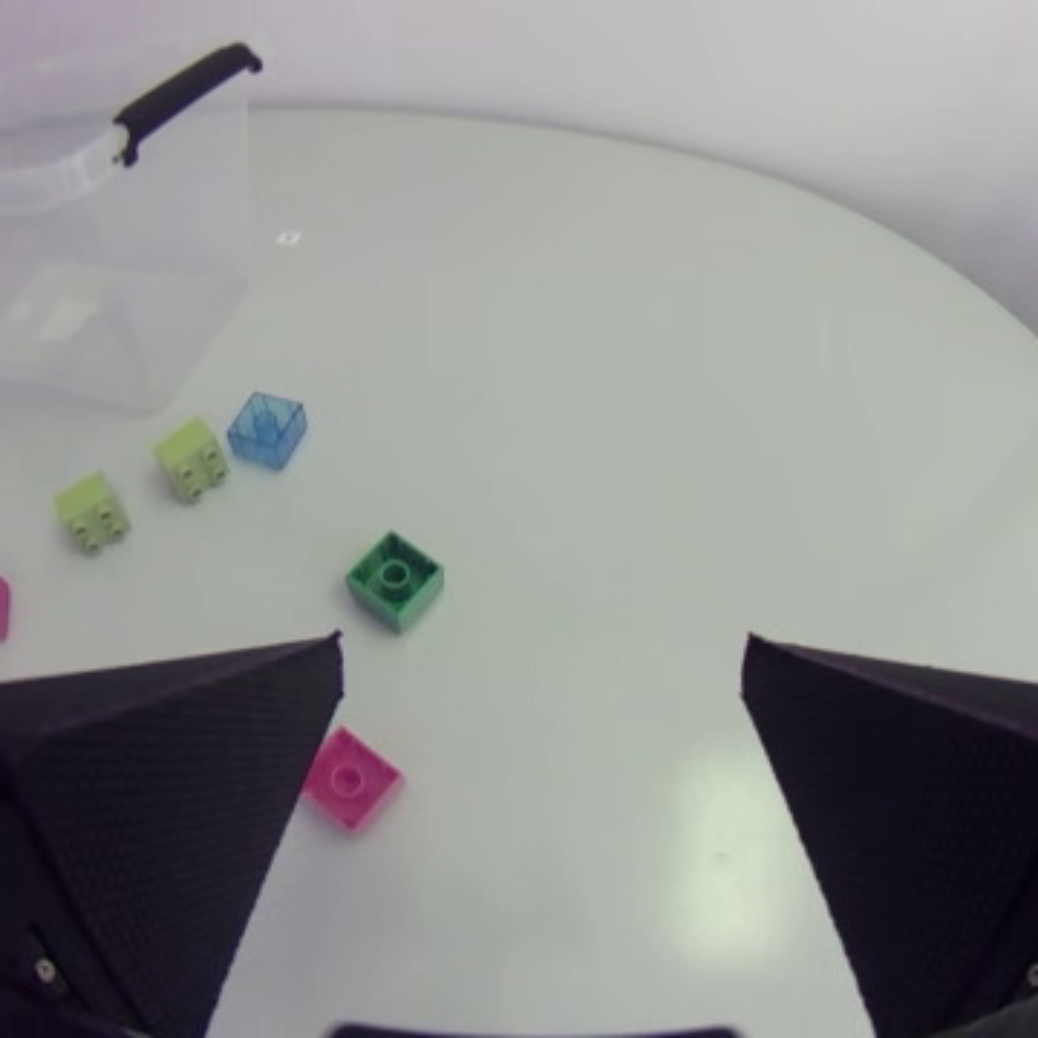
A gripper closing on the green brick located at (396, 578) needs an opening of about 3.8 cm.
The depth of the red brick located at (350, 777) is 23.0 cm.
